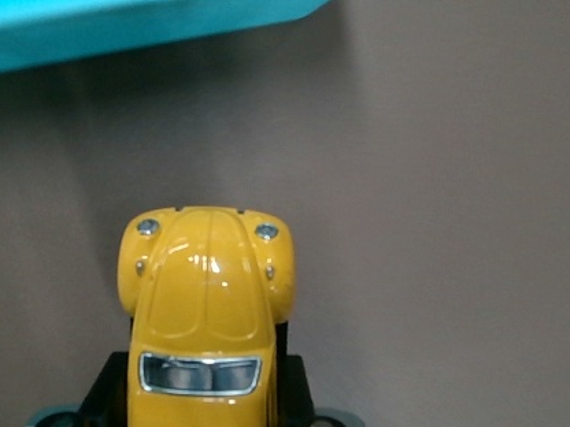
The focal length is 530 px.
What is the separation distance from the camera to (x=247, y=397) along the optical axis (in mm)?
131

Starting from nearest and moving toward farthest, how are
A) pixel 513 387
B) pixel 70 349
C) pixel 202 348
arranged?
pixel 202 348 < pixel 70 349 < pixel 513 387

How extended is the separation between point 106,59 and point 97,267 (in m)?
0.09

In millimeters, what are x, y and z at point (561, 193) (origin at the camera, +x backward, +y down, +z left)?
(-253, -9, -126)

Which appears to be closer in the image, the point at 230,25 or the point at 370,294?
the point at 230,25

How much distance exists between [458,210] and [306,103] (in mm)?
84

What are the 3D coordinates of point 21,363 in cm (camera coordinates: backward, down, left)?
(-22.9, 6.7, 11.8)

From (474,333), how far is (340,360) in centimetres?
6.4

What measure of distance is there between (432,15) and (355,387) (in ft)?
0.56

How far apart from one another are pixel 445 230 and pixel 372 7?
10.4 cm

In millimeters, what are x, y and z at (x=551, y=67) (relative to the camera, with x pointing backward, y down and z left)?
(-244, -65, -118)

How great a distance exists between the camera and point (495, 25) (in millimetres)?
237

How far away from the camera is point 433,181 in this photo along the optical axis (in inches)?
9.58

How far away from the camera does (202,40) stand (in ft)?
0.72

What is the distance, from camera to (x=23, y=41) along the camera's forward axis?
0.519 feet

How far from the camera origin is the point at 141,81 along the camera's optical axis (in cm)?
21.9

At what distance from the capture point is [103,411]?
12.5cm

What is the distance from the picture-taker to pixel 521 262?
25.5cm

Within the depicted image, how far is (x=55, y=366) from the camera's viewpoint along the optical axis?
0.23 m

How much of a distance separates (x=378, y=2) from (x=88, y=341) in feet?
0.64

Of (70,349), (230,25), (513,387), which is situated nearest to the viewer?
(230,25)

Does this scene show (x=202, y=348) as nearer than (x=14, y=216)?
Yes

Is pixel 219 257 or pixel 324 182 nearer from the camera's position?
pixel 219 257
